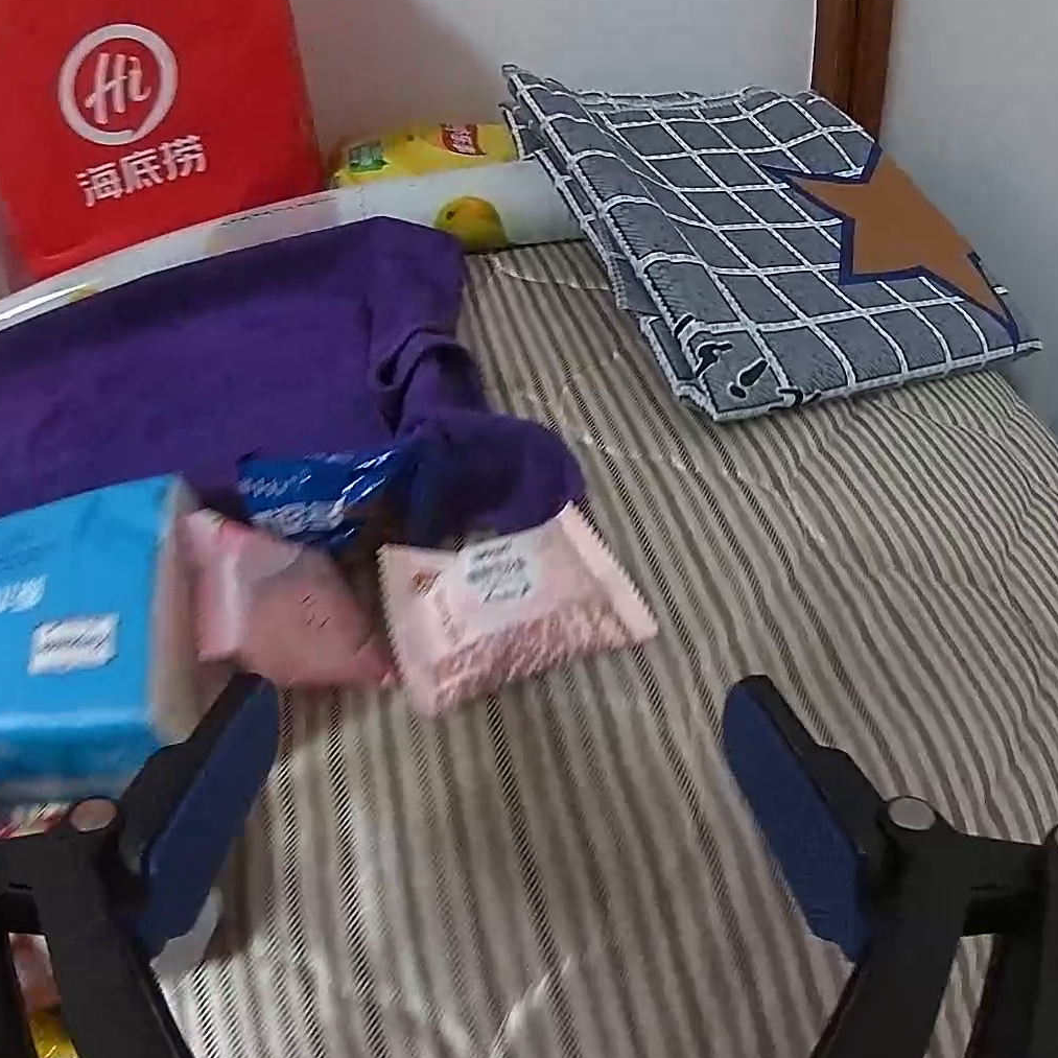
If the wrist camera were aimed at the pink snack packet seen at (x=497, y=611), which way should it pan to aim at the blue tissue pack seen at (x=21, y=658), right or left?
(a) left
(b) right
(a)
Assuming grippers parked at each side edge of the image and the closer one picks things up, will the right gripper pick up the red paper bag seen at (x=132, y=69)?
(a) yes
(b) no
(b)
Would a person facing the camera see the pink snack packet seen at (x=497, y=611) to the left of the blue tissue pack?
(a) no
(b) yes
(b)
Bucketing x into two bins where bin 0 is the left half, which does the part of the purple cloth seen at (x=316, y=342) fall in, column 1 or column 0?
(a) column 0
(b) column 1
(a)
